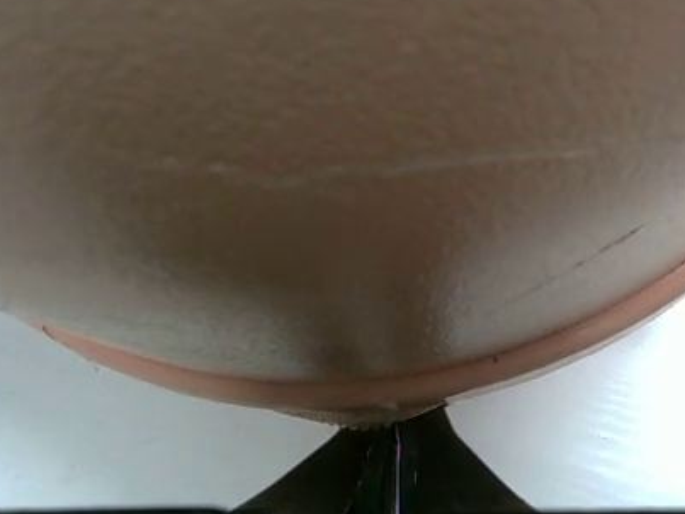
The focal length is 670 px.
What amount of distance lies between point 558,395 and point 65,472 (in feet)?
0.567

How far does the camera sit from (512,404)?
0.208m

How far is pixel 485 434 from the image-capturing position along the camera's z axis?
0.683ft

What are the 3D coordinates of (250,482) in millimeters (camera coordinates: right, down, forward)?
(-30, 75, 225)

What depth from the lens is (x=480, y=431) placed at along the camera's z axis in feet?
0.685

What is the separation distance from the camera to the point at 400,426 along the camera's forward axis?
11.3 cm

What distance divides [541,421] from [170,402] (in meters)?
0.127

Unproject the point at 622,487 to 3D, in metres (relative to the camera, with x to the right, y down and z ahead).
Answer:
(0.086, 0.071, 0.193)

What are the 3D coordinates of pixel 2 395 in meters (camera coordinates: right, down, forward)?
(-0.124, 0.051, 0.258)

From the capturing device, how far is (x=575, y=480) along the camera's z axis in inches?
7.76

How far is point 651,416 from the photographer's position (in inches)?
7.71

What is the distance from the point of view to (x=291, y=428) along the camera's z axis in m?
0.226

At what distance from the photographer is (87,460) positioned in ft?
0.796

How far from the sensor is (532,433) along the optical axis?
20.4cm
